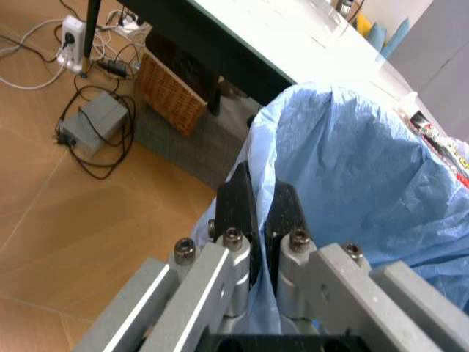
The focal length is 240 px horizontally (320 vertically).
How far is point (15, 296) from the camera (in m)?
0.62
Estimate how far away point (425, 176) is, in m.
0.20
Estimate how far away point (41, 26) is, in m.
1.10
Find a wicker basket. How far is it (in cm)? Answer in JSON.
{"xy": [163, 89], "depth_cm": 98.9}
